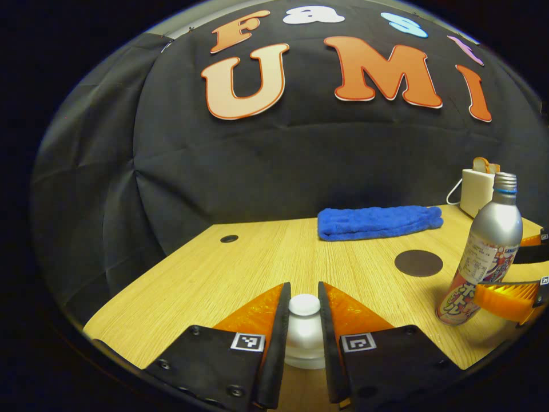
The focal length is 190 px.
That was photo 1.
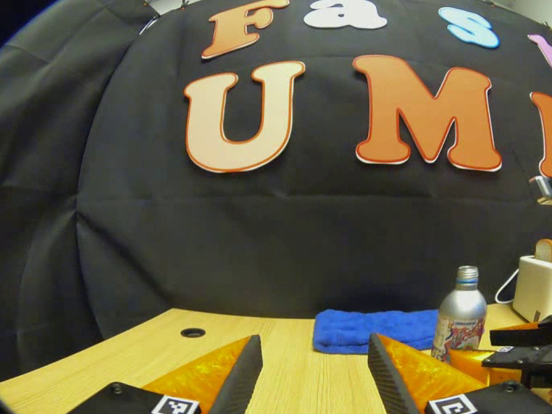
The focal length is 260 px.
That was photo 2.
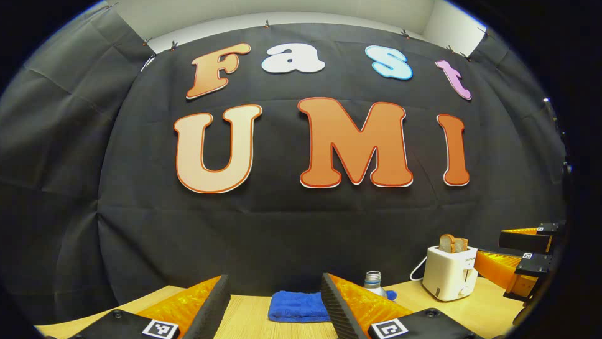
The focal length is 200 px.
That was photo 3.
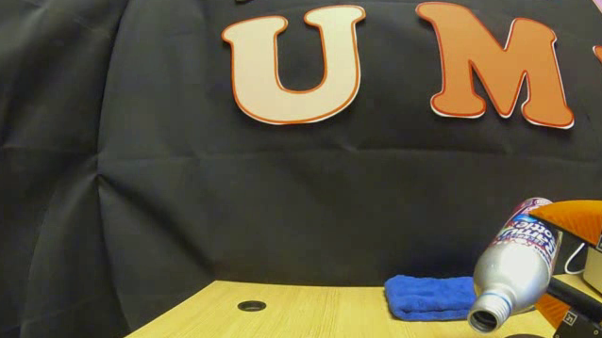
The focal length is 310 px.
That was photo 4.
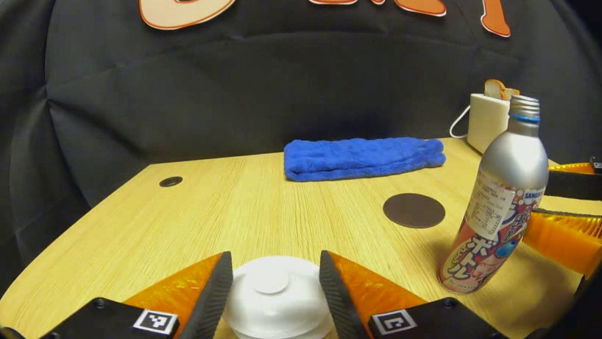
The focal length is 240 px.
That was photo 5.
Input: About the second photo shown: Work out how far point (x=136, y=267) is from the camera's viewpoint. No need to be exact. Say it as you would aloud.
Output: twenty-five inches
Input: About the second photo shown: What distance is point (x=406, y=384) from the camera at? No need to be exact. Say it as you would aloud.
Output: three inches
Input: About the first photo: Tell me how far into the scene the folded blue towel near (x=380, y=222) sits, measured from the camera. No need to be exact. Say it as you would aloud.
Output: sixteen inches
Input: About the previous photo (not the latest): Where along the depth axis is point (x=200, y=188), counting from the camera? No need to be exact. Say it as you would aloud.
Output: twenty-six inches
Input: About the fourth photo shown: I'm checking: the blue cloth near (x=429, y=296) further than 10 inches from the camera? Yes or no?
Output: yes
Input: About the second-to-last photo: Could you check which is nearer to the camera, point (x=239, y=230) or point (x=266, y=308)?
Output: point (x=266, y=308)
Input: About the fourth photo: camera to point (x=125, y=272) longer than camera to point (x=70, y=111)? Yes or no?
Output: yes
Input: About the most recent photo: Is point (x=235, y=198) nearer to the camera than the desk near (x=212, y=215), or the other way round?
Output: the desk near (x=212, y=215)
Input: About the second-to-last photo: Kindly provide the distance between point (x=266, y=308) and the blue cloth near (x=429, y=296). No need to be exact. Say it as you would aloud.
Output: twelve inches
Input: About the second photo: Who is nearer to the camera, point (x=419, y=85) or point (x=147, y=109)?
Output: point (x=419, y=85)
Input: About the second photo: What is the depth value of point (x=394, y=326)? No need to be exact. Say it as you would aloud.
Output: seventeen inches
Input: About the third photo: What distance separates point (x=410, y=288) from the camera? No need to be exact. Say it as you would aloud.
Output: nineteen inches
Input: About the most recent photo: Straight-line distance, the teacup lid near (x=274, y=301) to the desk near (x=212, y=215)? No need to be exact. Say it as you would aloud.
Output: eleven inches
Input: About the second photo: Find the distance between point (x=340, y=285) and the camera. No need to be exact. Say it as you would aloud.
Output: twenty-two inches
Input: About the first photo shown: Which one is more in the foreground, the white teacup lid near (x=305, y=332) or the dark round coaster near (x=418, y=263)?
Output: the white teacup lid
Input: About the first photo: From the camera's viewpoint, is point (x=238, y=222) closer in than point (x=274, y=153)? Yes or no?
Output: no
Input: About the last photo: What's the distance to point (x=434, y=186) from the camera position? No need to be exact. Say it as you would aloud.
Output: fifteen inches
